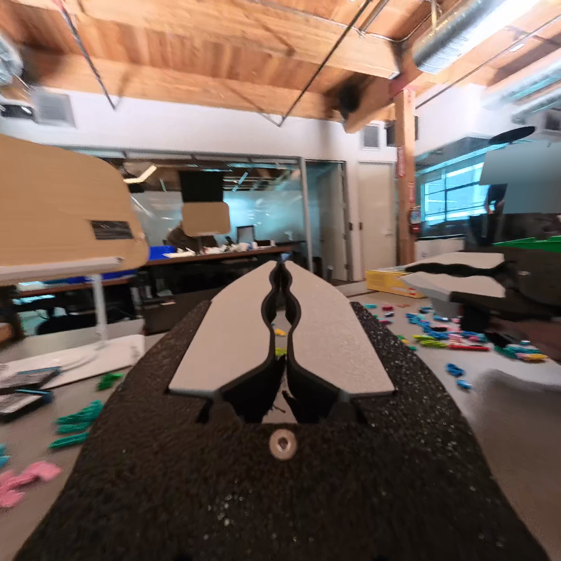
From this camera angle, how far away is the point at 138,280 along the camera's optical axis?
5.012ft

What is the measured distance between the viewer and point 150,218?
353.0cm

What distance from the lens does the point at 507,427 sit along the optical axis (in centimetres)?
19.5

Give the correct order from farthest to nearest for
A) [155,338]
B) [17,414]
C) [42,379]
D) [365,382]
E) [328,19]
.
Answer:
[328,19] → [155,338] → [42,379] → [17,414] → [365,382]

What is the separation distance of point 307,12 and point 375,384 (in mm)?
4036

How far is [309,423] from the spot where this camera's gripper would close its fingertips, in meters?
0.16

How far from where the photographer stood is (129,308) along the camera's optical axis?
72.40 inches

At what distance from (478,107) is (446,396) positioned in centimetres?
577.8

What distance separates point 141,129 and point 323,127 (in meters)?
3.00

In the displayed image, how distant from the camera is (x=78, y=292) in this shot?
152.8 centimetres

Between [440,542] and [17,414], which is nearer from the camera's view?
[440,542]

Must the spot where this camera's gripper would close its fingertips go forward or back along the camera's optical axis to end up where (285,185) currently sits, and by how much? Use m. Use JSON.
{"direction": "forward", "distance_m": 4.144}

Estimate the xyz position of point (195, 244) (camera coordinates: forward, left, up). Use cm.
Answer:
(210.8, 75.7, 31.8)

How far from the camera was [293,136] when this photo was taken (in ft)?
13.53

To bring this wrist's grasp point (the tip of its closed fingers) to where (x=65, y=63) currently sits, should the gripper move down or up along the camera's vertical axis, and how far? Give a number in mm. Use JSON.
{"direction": "up", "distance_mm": 2661}

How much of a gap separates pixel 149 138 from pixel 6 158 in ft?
12.50

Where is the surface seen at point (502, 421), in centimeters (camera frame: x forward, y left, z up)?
(20.3, -19.1, -12.1)

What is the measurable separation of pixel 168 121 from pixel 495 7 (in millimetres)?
3698

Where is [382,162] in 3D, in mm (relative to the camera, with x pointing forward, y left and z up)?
(4834, -2085, 2433)

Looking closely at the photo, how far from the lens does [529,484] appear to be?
15.1cm

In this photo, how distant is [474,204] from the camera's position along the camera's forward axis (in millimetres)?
4671

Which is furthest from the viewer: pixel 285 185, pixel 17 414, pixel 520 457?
pixel 285 185

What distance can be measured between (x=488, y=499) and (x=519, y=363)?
0.35 metres

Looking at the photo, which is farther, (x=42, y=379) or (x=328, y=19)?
(x=328, y=19)

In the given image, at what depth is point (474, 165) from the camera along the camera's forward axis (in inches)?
178.50

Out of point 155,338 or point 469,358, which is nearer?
point 469,358

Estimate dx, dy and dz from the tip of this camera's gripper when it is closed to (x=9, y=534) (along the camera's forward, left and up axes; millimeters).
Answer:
(7, 174, -172)
